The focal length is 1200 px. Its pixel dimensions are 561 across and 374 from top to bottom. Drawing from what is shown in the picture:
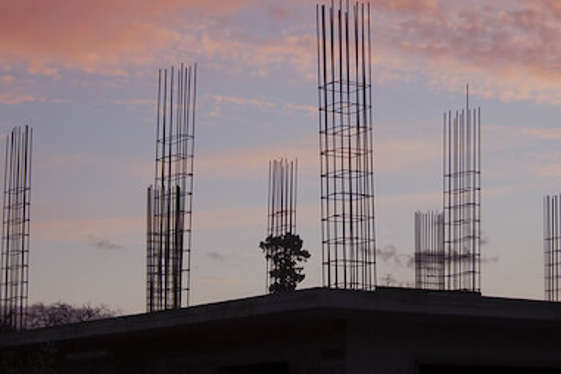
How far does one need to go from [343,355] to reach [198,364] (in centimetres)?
413

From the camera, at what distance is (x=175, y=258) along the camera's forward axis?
29.3 meters

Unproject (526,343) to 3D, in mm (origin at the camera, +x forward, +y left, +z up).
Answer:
(18522, -3823, -2442)

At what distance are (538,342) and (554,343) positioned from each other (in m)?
0.38

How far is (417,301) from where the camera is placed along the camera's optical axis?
1586 cm

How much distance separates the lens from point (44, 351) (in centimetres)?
1796

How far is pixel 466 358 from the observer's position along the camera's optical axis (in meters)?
17.9

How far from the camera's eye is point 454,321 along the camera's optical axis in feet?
56.5

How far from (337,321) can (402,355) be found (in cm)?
116

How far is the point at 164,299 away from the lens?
95.9 feet

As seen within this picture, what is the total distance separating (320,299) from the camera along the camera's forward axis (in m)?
15.1

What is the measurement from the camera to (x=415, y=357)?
684 inches

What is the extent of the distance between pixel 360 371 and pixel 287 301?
1.96m

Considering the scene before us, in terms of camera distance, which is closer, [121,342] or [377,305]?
[377,305]

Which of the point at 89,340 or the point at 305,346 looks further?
the point at 89,340

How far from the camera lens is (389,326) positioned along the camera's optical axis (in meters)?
17.1

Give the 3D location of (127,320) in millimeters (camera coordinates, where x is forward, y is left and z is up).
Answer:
(19195, 2419, -2108)

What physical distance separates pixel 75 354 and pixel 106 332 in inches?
159

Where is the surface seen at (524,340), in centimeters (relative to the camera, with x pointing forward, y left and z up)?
(1852, -380, -240)

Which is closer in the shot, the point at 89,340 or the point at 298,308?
the point at 298,308

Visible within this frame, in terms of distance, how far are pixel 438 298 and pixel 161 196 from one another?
14.1 metres
